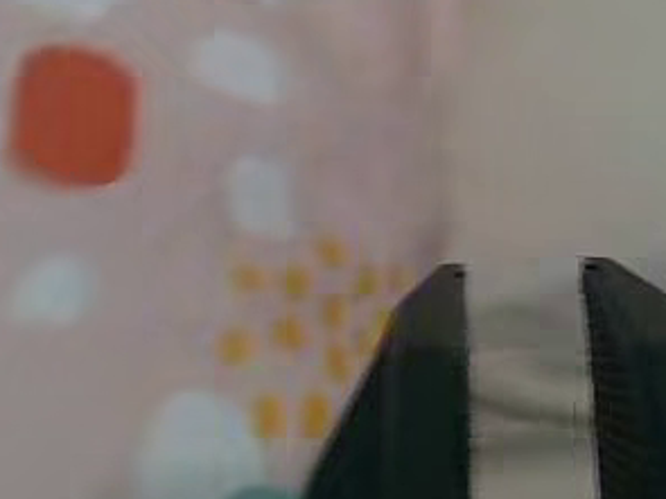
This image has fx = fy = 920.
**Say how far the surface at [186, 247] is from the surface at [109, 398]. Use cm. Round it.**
~4 cm

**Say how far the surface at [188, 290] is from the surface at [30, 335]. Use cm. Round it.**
~3 cm

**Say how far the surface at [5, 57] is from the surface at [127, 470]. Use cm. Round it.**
~9 cm

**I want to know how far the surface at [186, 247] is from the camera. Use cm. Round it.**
~20 cm

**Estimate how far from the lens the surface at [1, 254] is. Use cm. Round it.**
~18 cm

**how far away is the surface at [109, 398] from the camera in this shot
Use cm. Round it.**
~18 cm

